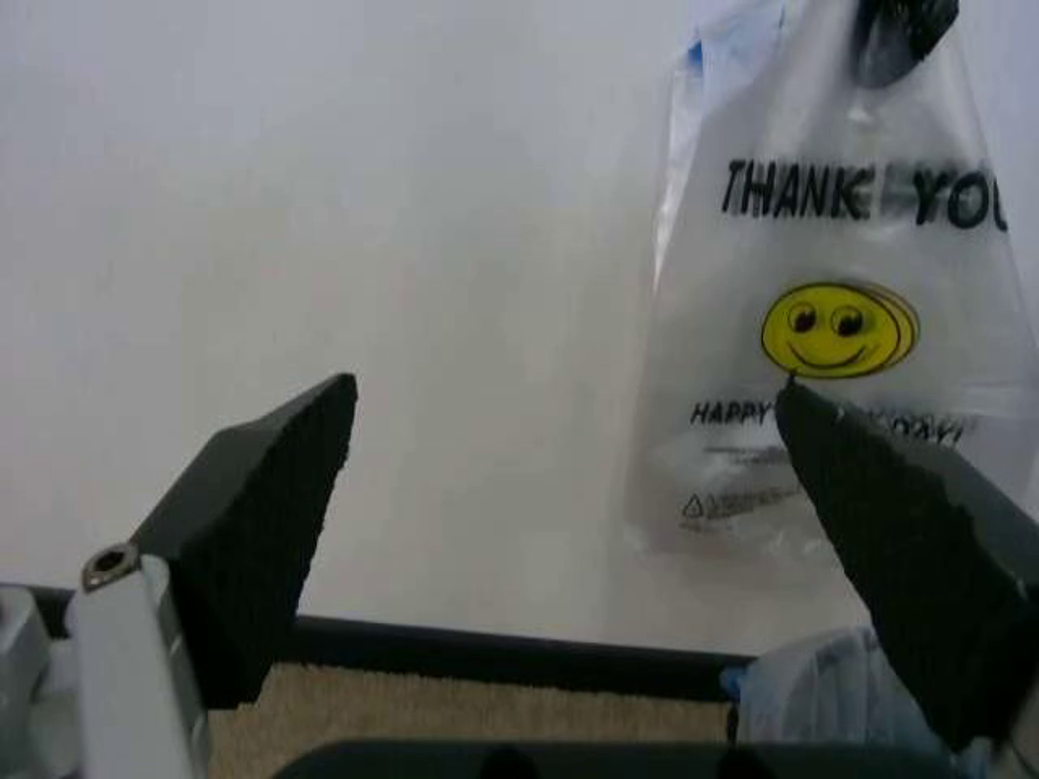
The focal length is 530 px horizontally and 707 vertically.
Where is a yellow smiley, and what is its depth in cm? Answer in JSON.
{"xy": [828, 331], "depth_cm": 43.3}
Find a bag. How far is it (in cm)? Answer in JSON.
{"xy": [835, 250], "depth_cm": 42.1}
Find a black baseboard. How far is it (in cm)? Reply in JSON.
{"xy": [322, 641], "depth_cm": 57.1}
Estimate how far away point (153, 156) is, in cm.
41.4
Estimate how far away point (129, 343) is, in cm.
46.4
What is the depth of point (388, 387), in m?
0.48
